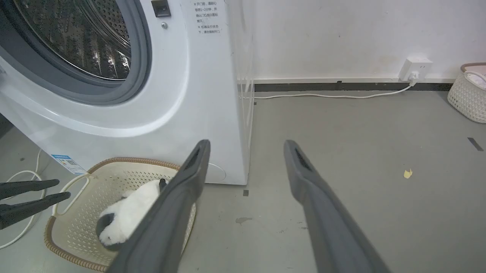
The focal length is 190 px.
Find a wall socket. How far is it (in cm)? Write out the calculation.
Pixel: (417, 65)
Endpoints: (404, 64), (425, 75)
Span in pixels = sqrt((425 - 404)^2 + (75 - 64)^2) = 24 px
Physical span ≈ 10.0 cm
Depth = focal length * physical span / span in pixels = 190 * 10.0 / 24 = 79.2 cm
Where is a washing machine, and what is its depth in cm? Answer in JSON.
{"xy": [127, 80], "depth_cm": 34.2}
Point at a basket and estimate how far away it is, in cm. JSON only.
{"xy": [119, 174], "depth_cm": 52.7}
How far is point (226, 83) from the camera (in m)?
0.31
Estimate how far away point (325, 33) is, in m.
0.71
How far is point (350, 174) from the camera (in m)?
0.58
